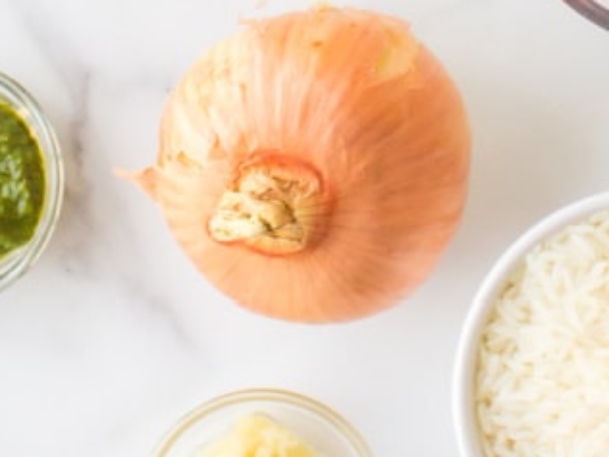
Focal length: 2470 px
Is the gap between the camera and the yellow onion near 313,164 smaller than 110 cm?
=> yes
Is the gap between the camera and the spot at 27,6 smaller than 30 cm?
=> no
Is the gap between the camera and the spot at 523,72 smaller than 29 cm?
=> no
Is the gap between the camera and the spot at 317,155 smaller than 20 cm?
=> no
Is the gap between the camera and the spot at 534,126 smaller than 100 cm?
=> yes
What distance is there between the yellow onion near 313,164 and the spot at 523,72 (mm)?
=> around 70 mm
